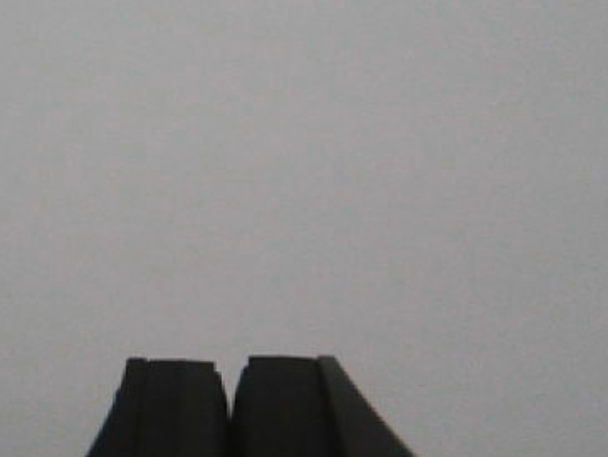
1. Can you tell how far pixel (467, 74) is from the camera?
755 millimetres
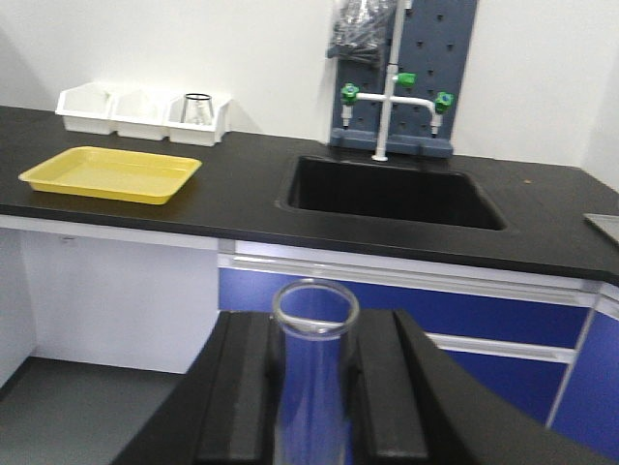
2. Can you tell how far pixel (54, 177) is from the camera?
1112 millimetres
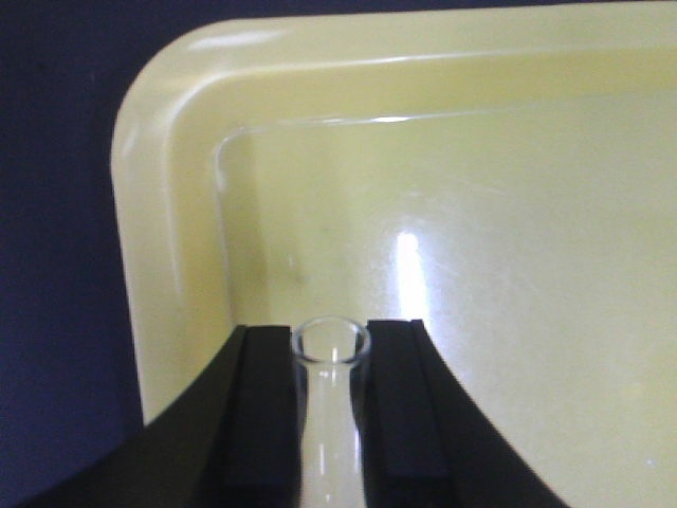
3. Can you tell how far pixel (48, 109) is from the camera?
165 millimetres
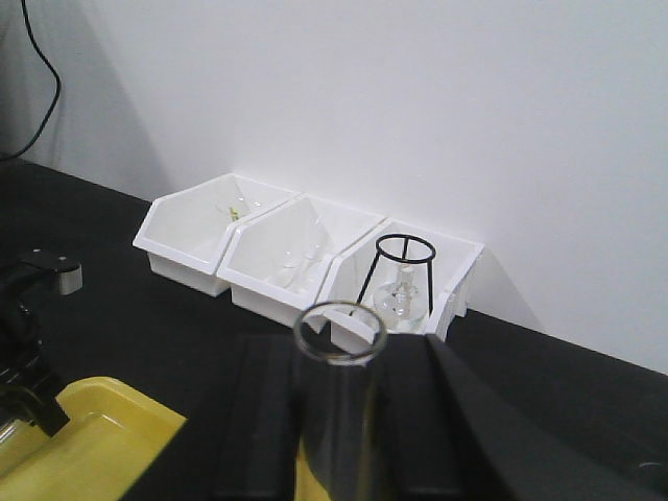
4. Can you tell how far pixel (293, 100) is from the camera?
839 millimetres
